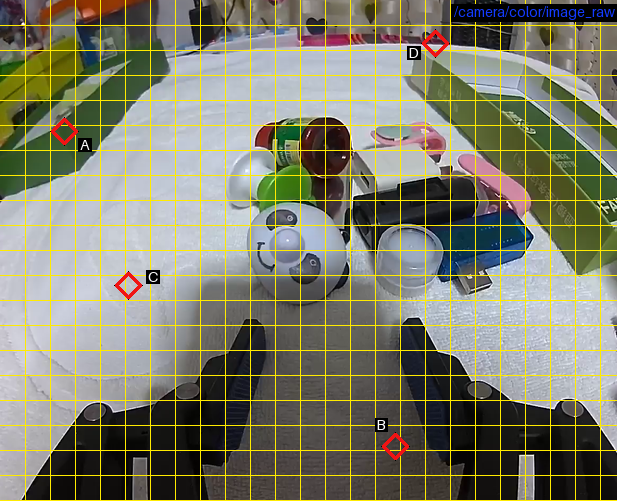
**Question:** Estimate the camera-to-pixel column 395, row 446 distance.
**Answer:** 9.2 centimetres.

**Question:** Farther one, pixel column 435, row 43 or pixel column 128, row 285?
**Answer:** Pixel column 435, row 43.

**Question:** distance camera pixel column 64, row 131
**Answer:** 19.3 centimetres.

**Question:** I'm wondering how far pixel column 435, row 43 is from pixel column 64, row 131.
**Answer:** 57.1 centimetres.

